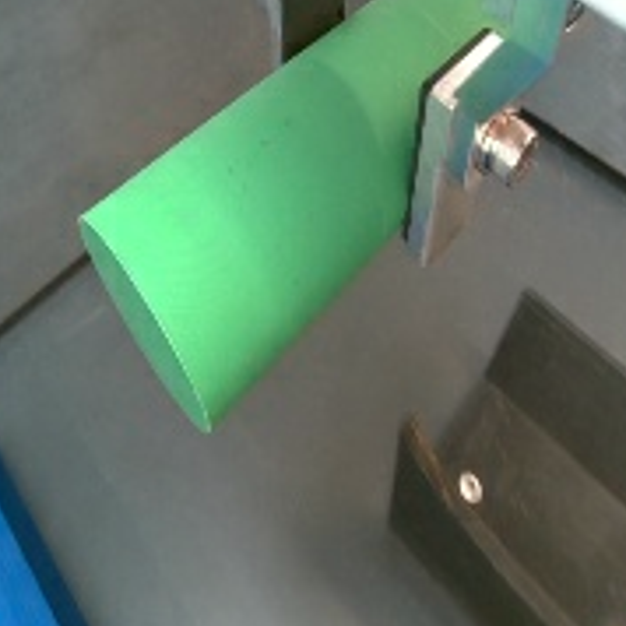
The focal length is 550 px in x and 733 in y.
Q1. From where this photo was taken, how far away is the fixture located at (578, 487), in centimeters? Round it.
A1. 26 centimeters

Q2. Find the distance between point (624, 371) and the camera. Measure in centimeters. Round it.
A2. 25 centimeters

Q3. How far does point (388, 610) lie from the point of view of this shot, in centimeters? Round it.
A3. 25 centimeters

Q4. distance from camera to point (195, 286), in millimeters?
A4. 108 millimeters

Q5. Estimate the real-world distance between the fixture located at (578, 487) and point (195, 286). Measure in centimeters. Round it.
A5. 22 centimeters

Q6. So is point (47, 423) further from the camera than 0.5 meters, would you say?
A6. no

